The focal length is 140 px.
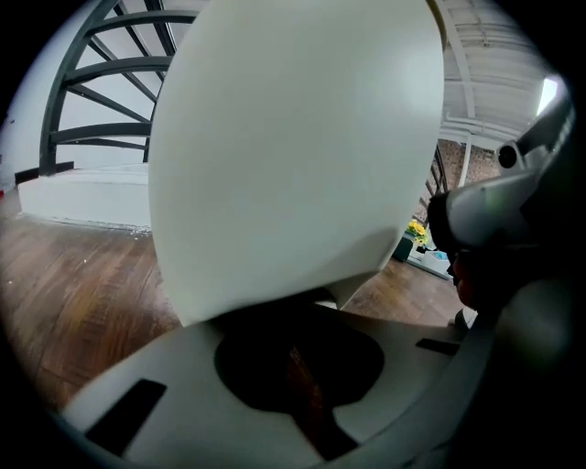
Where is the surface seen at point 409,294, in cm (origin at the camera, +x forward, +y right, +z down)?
(30.1, 32.5, 17.3)

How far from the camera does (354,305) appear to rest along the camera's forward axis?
23.2 cm

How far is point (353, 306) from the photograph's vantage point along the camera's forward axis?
0.750 feet

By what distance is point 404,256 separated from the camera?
1.786ft

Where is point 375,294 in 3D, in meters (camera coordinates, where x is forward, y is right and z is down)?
(0.275, 0.189, 0.142)

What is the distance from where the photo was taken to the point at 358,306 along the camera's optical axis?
231 millimetres

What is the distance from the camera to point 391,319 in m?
0.211

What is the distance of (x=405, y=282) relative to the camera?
0.365 m

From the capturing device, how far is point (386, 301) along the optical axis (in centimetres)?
25.8

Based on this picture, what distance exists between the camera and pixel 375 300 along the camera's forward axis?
0.255 metres

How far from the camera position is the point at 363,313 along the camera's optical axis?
21.5 centimetres
